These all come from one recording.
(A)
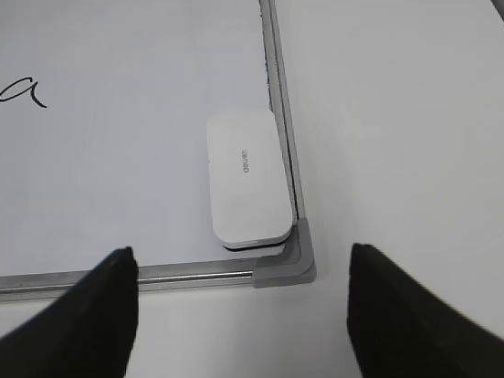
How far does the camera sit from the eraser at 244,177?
About 35 centimetres
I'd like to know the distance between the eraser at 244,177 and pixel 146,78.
About 19 centimetres
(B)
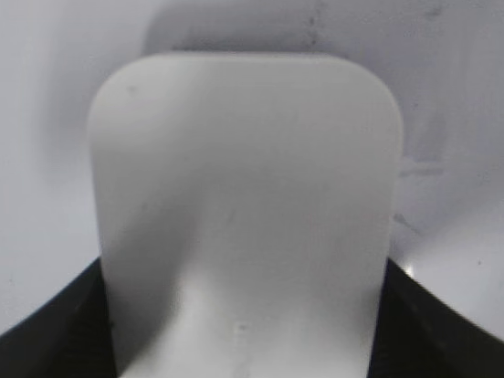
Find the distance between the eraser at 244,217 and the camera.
About 9 centimetres
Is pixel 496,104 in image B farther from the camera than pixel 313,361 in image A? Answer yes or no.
No
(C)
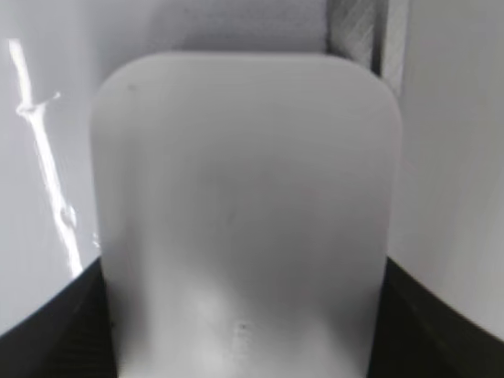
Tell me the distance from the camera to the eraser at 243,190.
About 9 centimetres
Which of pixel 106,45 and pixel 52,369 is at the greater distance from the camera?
Pixel 106,45
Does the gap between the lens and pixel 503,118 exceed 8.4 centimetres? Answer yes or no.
Yes
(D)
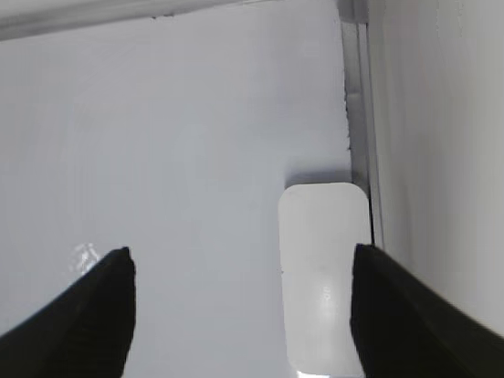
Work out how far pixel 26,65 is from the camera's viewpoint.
About 38 centimetres
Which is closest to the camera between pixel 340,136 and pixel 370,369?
Pixel 370,369
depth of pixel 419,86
About 32 centimetres
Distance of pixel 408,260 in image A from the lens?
About 34 centimetres
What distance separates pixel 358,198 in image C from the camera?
About 9 centimetres
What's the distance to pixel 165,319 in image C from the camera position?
About 10 centimetres
